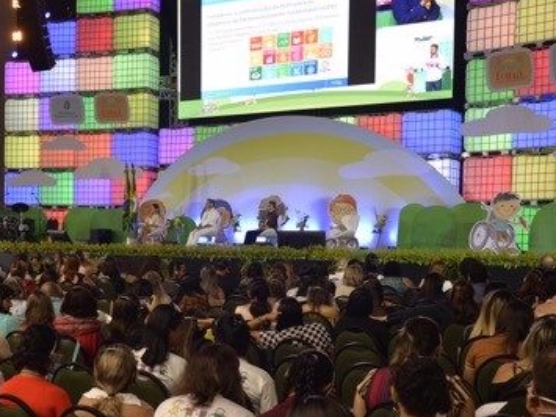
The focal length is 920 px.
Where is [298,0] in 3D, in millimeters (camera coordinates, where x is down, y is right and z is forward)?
(-4589, 381, 21240)

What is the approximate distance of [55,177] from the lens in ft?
76.0

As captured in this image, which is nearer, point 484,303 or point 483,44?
point 484,303

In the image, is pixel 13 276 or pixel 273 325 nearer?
pixel 273 325

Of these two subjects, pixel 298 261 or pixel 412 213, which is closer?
pixel 298 261

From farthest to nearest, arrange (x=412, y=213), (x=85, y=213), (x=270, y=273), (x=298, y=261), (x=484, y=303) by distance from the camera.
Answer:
1. (x=85, y=213)
2. (x=412, y=213)
3. (x=298, y=261)
4. (x=270, y=273)
5. (x=484, y=303)

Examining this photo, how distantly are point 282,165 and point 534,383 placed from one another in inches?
676

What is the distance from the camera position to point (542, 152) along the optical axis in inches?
705

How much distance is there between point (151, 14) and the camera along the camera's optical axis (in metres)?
22.7

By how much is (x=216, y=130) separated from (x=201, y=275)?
12047 mm

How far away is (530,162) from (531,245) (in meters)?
1.67

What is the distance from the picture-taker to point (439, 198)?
18391mm

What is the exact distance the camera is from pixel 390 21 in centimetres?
2015

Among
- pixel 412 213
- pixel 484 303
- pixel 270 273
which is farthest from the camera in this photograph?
pixel 412 213

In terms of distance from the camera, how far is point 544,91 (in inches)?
706

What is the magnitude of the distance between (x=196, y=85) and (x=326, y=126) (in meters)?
4.11

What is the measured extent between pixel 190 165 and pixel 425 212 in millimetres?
5724

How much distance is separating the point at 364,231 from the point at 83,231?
6.83 m

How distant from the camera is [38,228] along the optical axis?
74.1ft

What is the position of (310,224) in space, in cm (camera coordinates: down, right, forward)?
(37, 67, 2033)

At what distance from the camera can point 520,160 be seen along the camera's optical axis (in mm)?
18121

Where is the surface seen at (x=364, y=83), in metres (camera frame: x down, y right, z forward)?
(-2.60, 1.74, 20.27)

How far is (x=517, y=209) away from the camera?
17191mm
